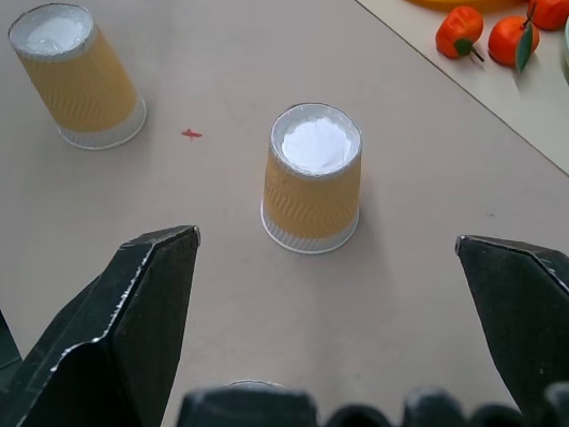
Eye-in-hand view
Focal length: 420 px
**For this image, determine the depth of the surface at (x=470, y=177). In meters, please. Round it.**
0.33 metres

**Which one's nearer, the surface at (x=480, y=217) or the surface at (x=328, y=2)?**
the surface at (x=480, y=217)

**If you measured from the camera, would the surface at (x=263, y=289) or the surface at (x=451, y=52) be closer?**
the surface at (x=263, y=289)

**What is the depth value of the surface at (x=355, y=296)? In meters, please. Round it.**
0.28 metres

**How far away from the viewer does the surface at (x=219, y=283) sit? In meters, please. Round it.**
0.29 metres

